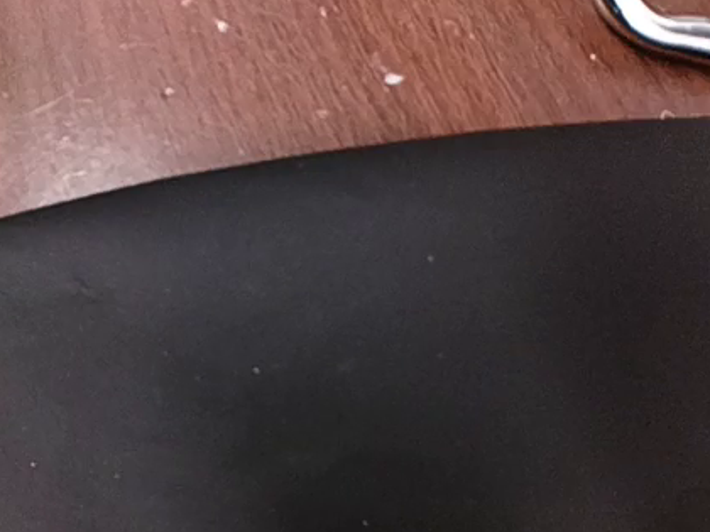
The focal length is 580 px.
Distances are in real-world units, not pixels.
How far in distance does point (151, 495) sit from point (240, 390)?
0.99 inches

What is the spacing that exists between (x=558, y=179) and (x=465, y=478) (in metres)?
0.051

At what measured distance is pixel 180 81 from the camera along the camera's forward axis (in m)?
0.101

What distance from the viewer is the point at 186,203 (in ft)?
0.306

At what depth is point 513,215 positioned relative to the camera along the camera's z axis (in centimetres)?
9.0

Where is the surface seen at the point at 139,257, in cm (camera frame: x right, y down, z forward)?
(-3.6, -0.2, 9.2)

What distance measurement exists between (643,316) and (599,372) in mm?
12

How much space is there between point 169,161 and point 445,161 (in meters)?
0.049

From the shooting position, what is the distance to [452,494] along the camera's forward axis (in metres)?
0.087

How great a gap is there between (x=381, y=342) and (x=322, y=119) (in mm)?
40

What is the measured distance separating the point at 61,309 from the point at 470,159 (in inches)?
2.90

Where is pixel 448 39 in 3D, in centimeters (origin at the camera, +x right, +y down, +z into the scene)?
(1.7, -4.1, 9.8)

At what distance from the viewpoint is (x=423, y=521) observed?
0.283ft

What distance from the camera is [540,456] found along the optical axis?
87mm

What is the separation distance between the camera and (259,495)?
0.088 meters

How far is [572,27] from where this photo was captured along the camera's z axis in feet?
0.318

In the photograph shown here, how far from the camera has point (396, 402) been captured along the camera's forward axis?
88mm

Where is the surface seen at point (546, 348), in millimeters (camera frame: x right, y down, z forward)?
(31, 13, 88)
